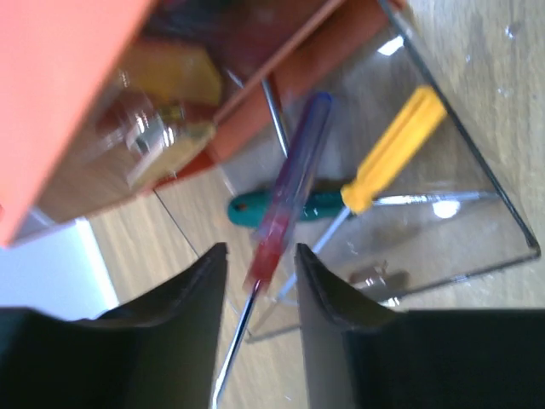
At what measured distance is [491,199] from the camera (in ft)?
0.579

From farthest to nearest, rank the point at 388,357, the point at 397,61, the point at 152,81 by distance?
the point at 397,61, the point at 152,81, the point at 388,357

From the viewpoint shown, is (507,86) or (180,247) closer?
(507,86)

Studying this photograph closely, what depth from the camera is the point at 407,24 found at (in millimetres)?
168

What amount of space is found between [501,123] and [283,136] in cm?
12.0

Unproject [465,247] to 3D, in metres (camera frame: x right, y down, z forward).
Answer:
(0.110, 0.023, 0.191)

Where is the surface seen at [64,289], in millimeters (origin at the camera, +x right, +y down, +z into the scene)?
(-246, 94, 386)

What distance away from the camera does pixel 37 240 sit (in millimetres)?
364

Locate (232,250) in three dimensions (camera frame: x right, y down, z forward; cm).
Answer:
(-3.6, 3.6, 28.5)

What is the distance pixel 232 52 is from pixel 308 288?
0.087 m

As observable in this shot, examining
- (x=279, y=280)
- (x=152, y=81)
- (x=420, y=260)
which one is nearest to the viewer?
(x=152, y=81)

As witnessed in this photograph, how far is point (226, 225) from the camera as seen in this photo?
0.277 meters

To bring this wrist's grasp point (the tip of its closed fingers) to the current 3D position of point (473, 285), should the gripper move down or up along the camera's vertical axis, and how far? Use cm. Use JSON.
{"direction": "down", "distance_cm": 2.7}

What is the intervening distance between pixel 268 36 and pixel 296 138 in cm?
6.7

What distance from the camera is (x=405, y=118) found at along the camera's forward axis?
0.493 ft

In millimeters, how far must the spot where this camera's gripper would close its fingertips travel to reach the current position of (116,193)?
76

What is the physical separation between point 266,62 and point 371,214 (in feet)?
0.398

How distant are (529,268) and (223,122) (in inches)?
8.15

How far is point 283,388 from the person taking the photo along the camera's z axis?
31.4 cm

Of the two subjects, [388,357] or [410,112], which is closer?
[388,357]

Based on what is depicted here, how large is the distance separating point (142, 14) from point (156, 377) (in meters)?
0.070

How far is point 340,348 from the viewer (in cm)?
5.1

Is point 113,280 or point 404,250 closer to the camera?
point 404,250

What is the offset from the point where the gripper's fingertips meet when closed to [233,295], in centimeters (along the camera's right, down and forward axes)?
(-3.1, 6.0, 15.4)

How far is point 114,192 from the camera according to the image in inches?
6.14

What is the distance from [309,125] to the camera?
181 mm

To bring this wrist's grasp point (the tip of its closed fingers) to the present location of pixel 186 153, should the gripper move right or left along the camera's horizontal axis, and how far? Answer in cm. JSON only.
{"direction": "left", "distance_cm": 2.7}
